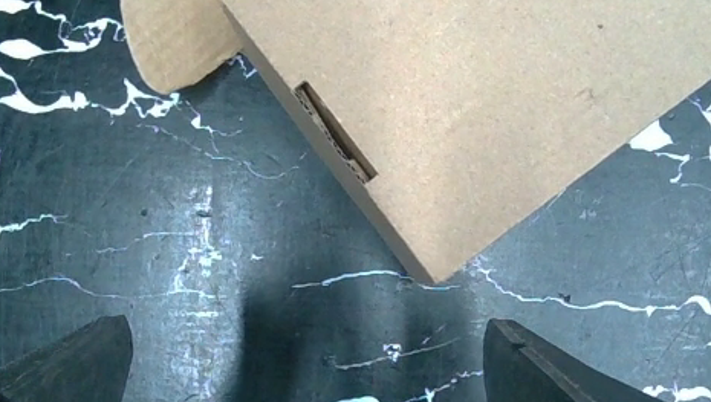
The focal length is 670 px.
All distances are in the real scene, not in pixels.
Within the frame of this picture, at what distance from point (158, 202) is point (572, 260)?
0.137 metres

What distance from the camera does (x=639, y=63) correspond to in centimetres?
16.8

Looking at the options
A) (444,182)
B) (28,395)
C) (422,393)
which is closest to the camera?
(28,395)

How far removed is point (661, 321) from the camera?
0.701 ft

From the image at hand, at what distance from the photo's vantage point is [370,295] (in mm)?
216

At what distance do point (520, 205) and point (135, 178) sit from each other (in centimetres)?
12.7

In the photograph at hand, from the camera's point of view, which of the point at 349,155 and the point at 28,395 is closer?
the point at 28,395

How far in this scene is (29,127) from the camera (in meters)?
0.222

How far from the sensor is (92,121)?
22.2 centimetres

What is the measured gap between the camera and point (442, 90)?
168 millimetres

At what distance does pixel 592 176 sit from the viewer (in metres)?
0.218

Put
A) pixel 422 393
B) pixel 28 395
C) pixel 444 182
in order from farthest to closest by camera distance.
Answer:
pixel 422 393
pixel 444 182
pixel 28 395

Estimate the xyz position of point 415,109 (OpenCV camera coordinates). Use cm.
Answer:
(1.5, -2.2, 16.7)

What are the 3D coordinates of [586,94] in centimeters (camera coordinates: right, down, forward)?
(5.7, -2.6, 16.7)

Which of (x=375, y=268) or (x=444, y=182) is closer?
(x=444, y=182)

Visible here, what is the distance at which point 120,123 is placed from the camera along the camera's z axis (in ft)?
0.727

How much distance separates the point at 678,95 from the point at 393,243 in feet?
0.264

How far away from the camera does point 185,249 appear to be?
218 millimetres

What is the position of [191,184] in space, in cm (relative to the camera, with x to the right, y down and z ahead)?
(-5.4, -0.5, 22.0)

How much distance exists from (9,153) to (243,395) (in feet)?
0.372

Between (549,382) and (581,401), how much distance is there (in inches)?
0.40

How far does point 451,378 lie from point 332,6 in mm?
120

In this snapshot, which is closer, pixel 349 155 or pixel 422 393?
pixel 349 155
